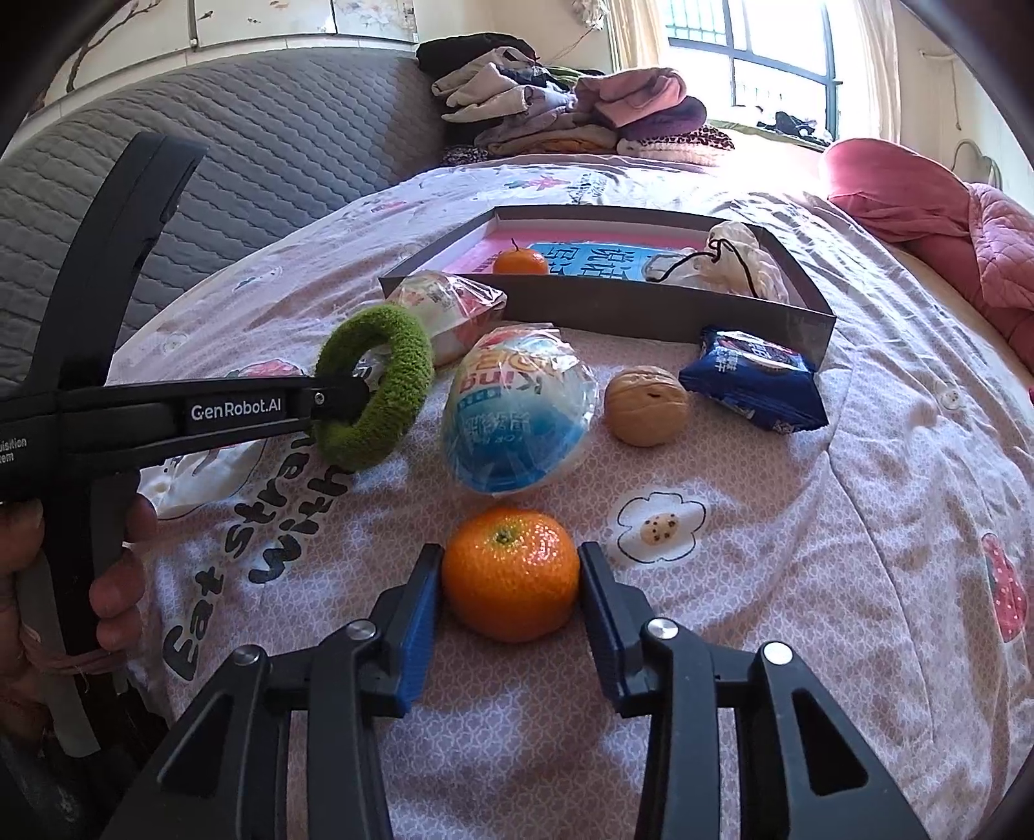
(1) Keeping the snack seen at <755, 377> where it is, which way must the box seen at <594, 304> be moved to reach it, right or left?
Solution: right
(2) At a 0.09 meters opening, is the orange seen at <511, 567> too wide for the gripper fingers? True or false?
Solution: false
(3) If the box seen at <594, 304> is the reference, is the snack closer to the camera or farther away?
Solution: closer
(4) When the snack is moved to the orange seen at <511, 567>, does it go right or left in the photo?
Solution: left
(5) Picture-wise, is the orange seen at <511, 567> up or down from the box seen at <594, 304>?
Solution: down
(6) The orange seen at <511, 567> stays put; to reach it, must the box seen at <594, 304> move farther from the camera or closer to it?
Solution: closer
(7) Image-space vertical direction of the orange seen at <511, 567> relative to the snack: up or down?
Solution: down
